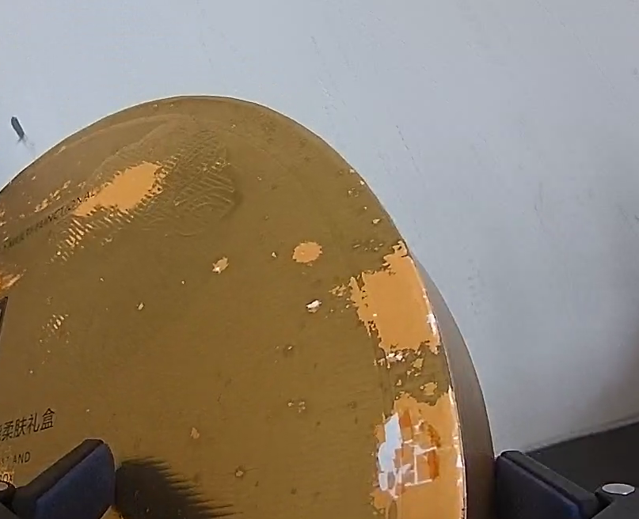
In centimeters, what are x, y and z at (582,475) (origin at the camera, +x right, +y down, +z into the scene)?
(22.7, 18.1, 44.5)

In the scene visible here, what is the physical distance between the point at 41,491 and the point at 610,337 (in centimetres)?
46.6

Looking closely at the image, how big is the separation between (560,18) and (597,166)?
0.380 feet

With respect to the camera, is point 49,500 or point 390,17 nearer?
point 49,500

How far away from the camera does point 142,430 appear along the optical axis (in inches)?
5.55

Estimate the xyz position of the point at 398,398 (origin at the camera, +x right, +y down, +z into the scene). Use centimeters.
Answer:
(1.5, 2.6, 11.0)

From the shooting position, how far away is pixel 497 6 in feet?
1.300

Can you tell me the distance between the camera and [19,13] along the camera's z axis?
0.513 m

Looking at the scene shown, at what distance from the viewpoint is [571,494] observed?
90mm

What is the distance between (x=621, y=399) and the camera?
1.527 ft

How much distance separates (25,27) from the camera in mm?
516

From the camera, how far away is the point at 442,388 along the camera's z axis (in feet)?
0.344

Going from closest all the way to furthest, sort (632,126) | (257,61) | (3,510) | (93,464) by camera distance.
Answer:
(3,510) < (93,464) < (632,126) < (257,61)

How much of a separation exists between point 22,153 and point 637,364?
64.2 centimetres

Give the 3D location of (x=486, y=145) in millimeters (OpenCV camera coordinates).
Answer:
(128, -89, 436)

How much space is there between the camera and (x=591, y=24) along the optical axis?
37.7 centimetres

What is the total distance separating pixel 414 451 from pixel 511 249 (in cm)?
38.3

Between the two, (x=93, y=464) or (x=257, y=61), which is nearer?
(x=93, y=464)

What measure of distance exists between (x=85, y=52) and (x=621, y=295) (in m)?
0.527

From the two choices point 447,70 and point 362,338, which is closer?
point 362,338

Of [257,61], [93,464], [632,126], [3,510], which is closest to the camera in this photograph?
[3,510]

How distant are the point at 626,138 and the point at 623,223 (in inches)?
2.67

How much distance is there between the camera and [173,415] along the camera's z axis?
13.9cm
